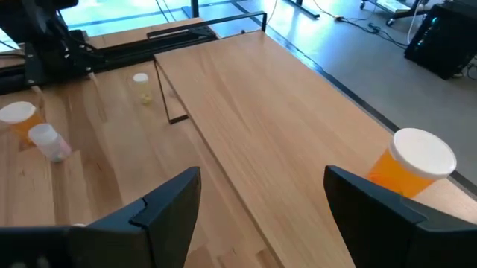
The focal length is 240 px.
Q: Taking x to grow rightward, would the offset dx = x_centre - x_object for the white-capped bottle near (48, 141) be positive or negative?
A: positive
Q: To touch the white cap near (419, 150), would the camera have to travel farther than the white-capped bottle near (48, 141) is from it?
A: no
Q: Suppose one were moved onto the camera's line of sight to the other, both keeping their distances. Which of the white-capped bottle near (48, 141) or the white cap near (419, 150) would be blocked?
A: the white-capped bottle
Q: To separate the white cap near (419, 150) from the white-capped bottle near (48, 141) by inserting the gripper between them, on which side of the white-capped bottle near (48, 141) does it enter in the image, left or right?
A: right
